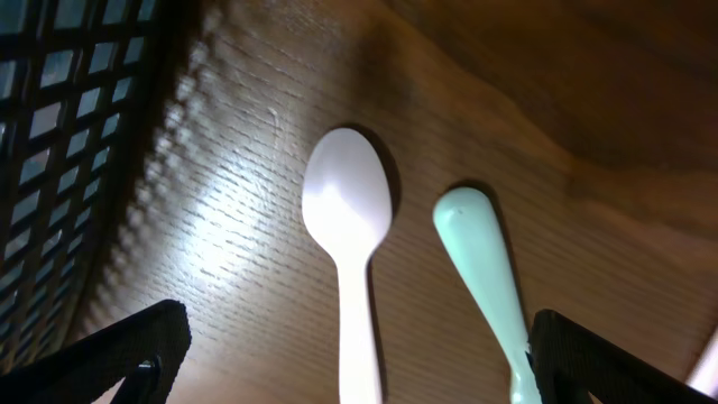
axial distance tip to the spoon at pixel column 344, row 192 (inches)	2.2
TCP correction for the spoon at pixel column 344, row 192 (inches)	left 0.2, then up 0.6
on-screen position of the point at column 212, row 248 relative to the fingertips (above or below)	above
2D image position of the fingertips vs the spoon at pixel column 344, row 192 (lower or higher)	lower
